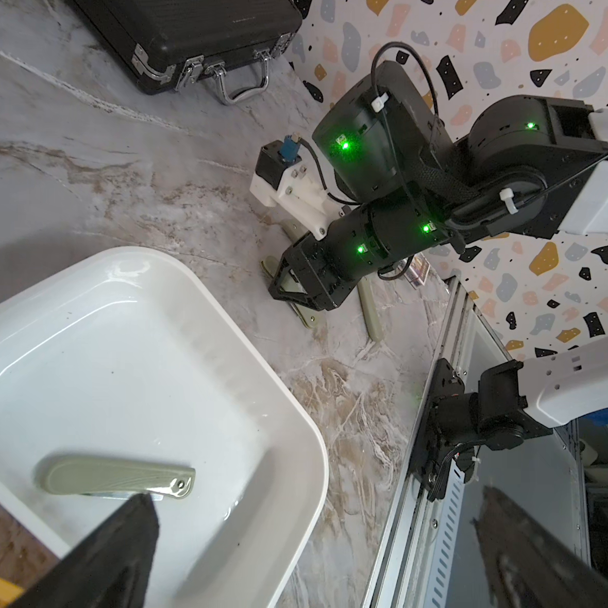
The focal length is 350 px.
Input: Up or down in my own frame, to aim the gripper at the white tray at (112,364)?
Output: down
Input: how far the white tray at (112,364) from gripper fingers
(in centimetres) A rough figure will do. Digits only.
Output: 24
